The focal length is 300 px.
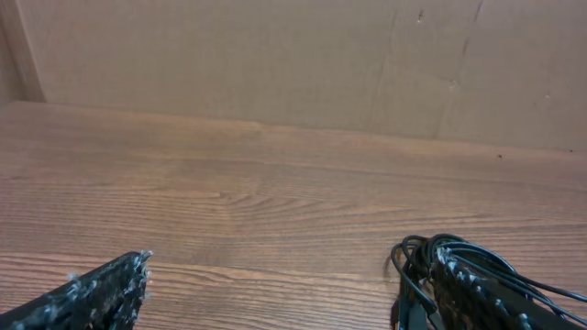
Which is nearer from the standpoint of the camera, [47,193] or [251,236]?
[251,236]

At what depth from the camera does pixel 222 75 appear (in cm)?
56.7

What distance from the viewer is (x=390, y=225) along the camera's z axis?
0.37m

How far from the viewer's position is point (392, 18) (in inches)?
20.53

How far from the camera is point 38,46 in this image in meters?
0.54

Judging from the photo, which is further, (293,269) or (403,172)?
(403,172)

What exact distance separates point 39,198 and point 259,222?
0.27 metres

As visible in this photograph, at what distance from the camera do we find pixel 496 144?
62.7 cm

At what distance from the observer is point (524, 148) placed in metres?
0.63

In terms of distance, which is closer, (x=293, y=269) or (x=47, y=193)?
(x=293, y=269)

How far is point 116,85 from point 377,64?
504mm

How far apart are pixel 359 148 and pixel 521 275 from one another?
12.16 inches

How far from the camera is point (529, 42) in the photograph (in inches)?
21.22

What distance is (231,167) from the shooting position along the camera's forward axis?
0.46 meters

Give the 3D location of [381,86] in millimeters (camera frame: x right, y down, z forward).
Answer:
(168, -154, 578)

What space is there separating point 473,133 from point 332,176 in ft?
1.21

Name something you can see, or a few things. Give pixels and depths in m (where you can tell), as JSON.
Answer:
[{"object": "cables", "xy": [417, 261]}, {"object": "cardboard wall", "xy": [293, 55], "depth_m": 0.550}]

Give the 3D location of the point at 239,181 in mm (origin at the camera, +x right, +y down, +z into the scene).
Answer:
(-78, 21, 426)
